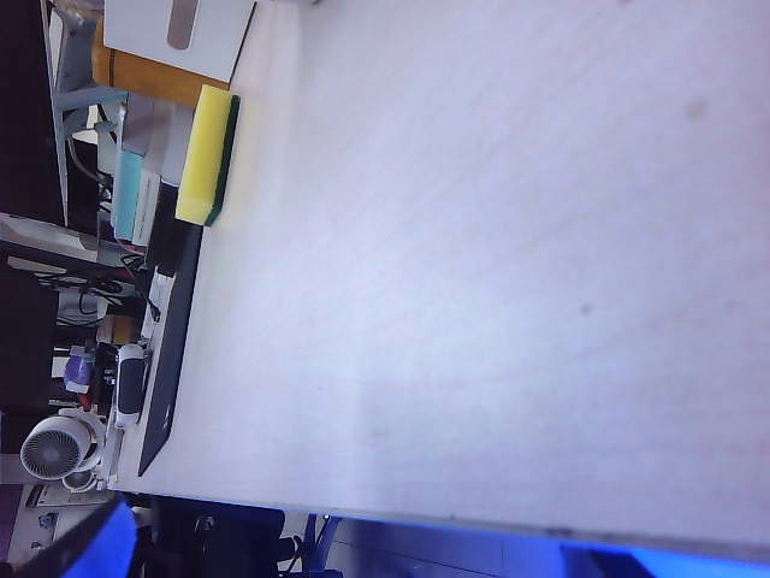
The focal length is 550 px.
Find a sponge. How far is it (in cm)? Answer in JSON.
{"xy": [207, 163], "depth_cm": 45.5}
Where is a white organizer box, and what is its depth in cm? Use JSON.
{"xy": [140, 27], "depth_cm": 51.2}
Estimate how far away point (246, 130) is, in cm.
40.0
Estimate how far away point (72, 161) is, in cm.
95.0
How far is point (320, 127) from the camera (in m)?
0.198
